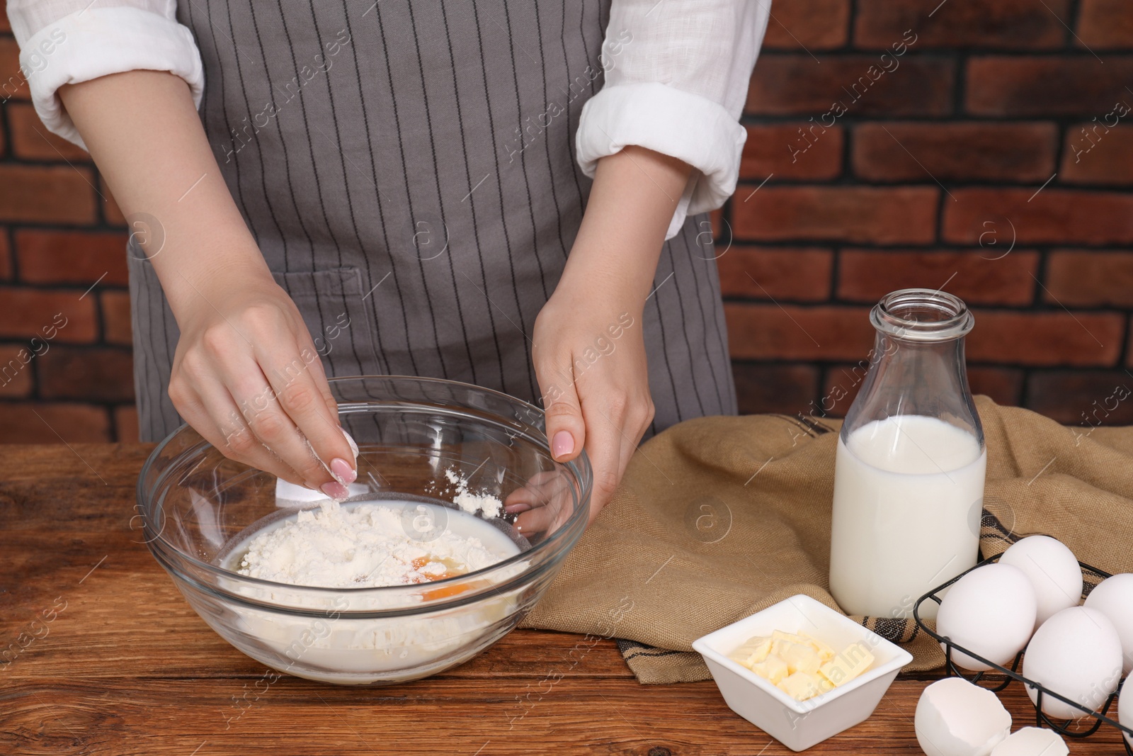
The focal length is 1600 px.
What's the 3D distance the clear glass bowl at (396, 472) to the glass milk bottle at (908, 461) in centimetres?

30.8 cm

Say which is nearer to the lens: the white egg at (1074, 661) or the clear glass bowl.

the white egg

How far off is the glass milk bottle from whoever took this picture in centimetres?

80.2 cm

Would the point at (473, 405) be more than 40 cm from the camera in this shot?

yes

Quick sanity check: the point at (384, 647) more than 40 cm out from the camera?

yes

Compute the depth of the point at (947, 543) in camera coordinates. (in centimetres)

81.2 cm

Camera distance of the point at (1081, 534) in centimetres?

87.6 cm

